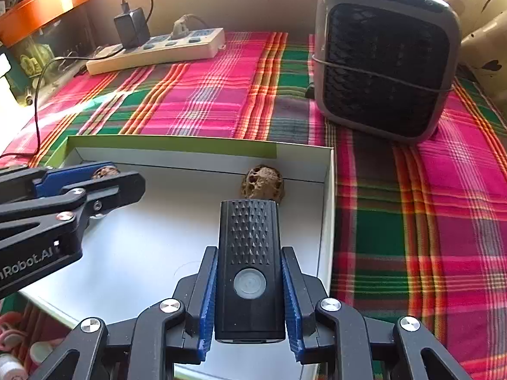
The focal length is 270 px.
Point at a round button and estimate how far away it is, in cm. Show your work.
Pixel: (249, 281)
Edges: (233, 283), (266, 283)
Size in pixels = 266 - 233 = 33 px
True size ~ 1.3 cm
Distance = focal length * true size / size in pixels = 270 * 1.3 / 33 = 10.6 cm
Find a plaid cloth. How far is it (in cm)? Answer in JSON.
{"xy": [445, 230], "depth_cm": 15.5}
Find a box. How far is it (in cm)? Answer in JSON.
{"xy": [139, 250], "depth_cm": 17.3}
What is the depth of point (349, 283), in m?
0.14
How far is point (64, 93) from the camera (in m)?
0.38
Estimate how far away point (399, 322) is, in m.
0.06
